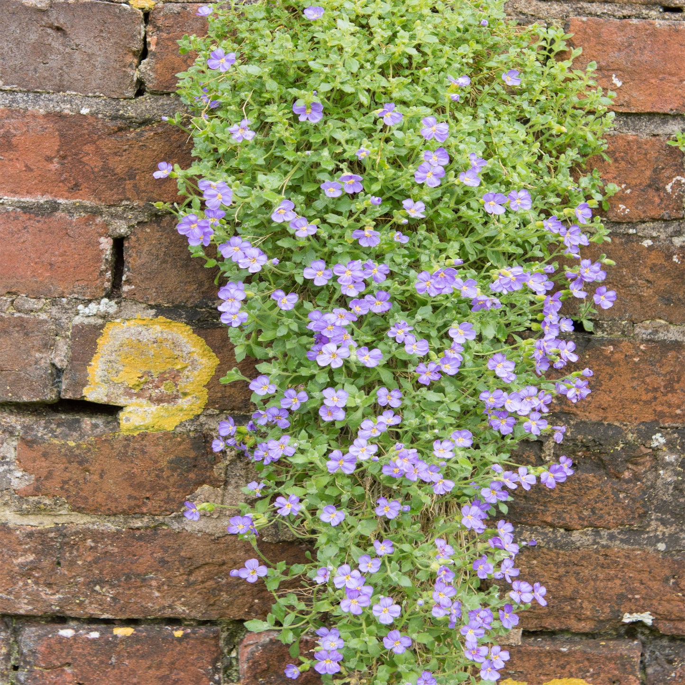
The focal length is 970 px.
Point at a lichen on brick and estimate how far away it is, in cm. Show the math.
Position in the image: (150, 372)
Edges: (89, 367), (209, 378)
Apparent span = √((209 - 89)² + (378 - 367)²) = 121 px
Actual span ≈ 8.7 cm
Distance = focal length × actual span / apparent span = 970 × 8.7 / 121 = 69.7 cm
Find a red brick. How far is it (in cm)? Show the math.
Position in the image: (118, 471)
Edges: (23, 470), (212, 471)
Apparent span = √((212 - 23)² + (471 - 470)²) = 189 px
Actual span ≈ 13.5 cm
Distance = focal length × actual span / apparent span = 970 × 13.5 / 189 = 69.3 cm
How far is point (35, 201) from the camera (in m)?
0.694
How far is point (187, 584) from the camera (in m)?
0.695
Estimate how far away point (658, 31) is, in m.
0.703
